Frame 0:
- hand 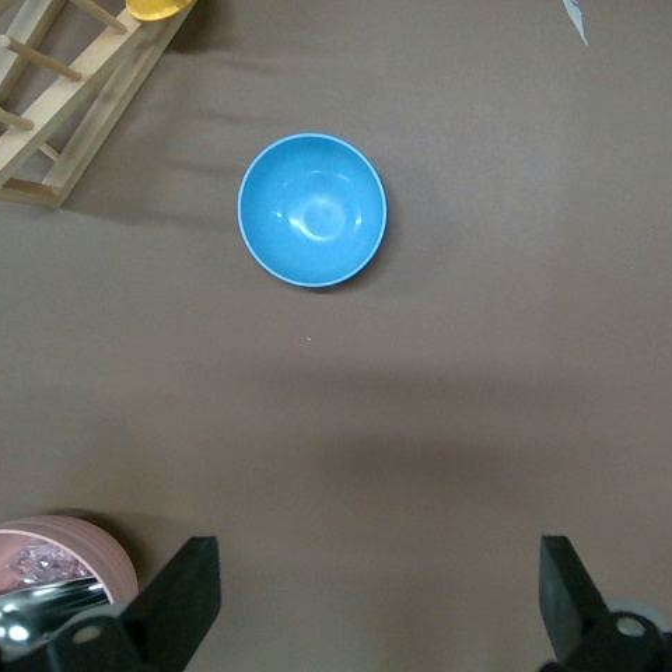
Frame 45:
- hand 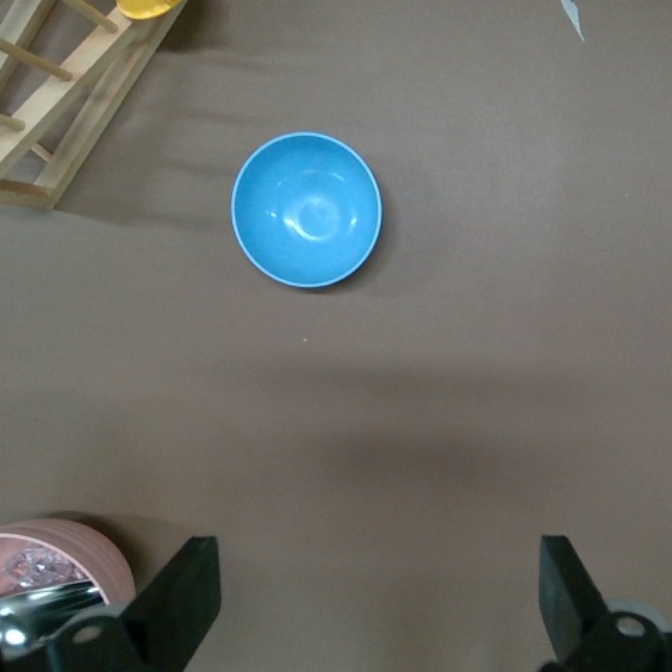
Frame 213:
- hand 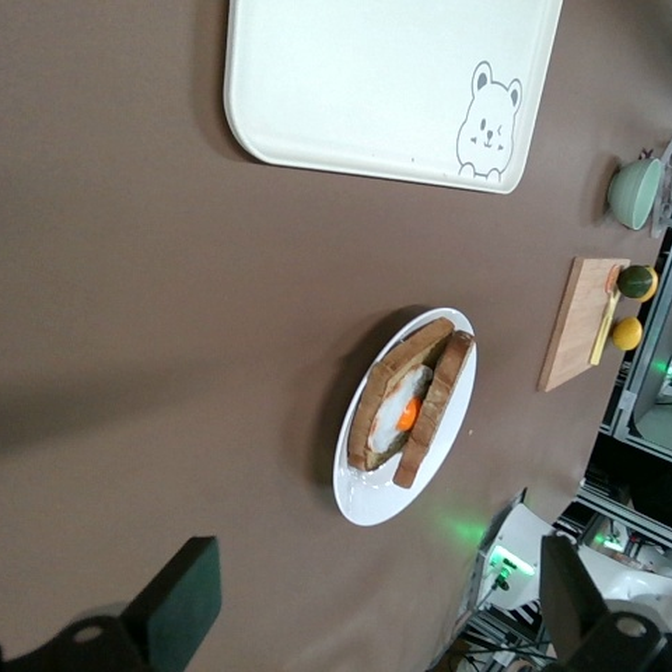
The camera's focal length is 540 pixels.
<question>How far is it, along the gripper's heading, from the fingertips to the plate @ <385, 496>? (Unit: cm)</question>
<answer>About 37.8 centimetres</answer>
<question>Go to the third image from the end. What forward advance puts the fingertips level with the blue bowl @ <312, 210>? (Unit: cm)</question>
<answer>About 37.7 centimetres</answer>
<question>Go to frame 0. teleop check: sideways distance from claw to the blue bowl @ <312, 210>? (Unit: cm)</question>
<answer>Left 9.1 centimetres</answer>
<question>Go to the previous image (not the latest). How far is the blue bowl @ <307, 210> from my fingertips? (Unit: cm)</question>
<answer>About 41.5 centimetres</answer>
